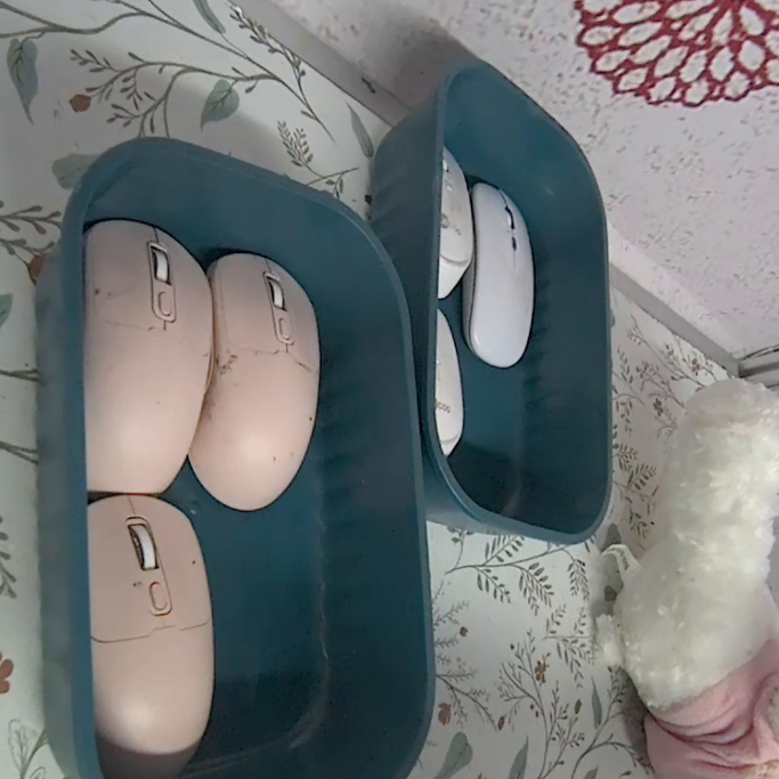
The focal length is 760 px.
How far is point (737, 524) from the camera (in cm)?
47.7
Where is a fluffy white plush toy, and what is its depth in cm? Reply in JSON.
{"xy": [752, 729], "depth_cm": 48.0}
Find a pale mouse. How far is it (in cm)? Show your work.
Location: (258, 415)
Edges: (244, 508), (271, 260)
Size in pixels = sqrt((271 - 244)^2 + (508 - 260)^2) = 249 px
Real size ≈ 10.9 cm
Depth = focal length * real size / size in pixels = 760 * 10.9 / 249 = 33.3 cm
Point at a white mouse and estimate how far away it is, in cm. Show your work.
Location: (501, 277)
Edges: (494, 365), (506, 194)
Size in pixels = sqrt((506 - 494)^2 + (365 - 194)^2) = 171 px
Real size ≈ 10.8 cm
Depth = focal length * real size / size in pixels = 760 * 10.8 / 171 = 48.0 cm
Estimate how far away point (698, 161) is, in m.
0.553
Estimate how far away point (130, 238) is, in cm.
30.8
